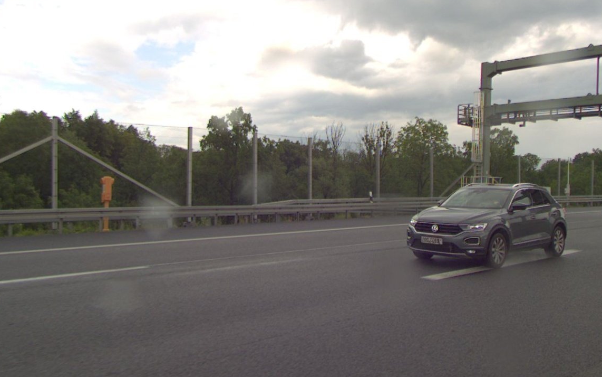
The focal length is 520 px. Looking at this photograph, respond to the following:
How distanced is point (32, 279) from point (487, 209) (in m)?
8.03

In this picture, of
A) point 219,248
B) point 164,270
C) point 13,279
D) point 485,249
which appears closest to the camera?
point 13,279

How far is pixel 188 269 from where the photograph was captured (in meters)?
8.92

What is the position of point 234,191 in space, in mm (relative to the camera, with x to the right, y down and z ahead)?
(-8149, 319, 63855)

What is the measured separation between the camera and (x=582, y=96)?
112ft

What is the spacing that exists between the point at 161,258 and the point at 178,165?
151 feet

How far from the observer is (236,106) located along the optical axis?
206ft

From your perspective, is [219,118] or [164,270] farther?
[219,118]

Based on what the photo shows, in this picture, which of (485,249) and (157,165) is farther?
(157,165)

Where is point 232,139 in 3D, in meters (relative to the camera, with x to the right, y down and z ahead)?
(-8.09, -5.52, 61.43)

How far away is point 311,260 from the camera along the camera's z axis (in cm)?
1006

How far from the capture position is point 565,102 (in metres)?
34.8

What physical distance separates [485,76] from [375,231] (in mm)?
26462

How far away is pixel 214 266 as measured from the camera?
9.32m

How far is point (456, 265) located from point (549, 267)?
162 cm

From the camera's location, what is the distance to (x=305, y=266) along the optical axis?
9293 millimetres

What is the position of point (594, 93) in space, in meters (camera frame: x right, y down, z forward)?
(18.41, -5.74, 33.51)

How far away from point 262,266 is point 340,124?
52.2 metres

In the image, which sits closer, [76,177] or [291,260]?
[291,260]

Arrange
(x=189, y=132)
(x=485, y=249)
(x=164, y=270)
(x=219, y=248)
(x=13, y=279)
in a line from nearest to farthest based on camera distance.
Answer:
(x=13, y=279), (x=164, y=270), (x=485, y=249), (x=219, y=248), (x=189, y=132)

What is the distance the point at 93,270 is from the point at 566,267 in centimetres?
843

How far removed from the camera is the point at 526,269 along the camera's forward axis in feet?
30.6

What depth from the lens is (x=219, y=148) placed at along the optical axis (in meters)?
66.1
